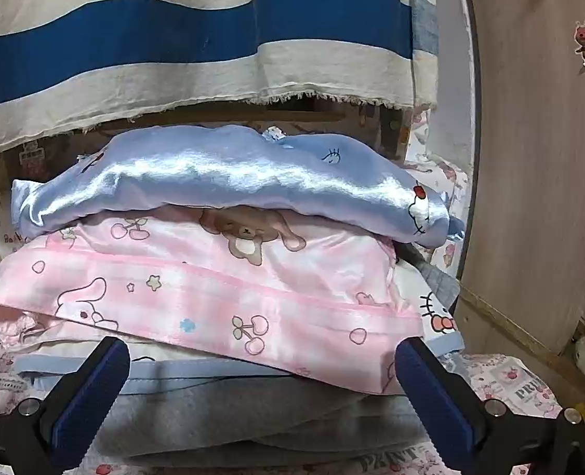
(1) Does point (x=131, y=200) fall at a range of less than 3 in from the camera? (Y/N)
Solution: N.
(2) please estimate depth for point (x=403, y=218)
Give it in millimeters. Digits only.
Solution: 154
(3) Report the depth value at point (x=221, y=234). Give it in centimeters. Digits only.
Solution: 15.6
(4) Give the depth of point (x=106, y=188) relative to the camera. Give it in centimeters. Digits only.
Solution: 14.0
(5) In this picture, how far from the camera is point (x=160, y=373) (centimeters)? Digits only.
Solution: 14.4
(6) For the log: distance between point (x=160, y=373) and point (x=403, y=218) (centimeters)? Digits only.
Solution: 14.7
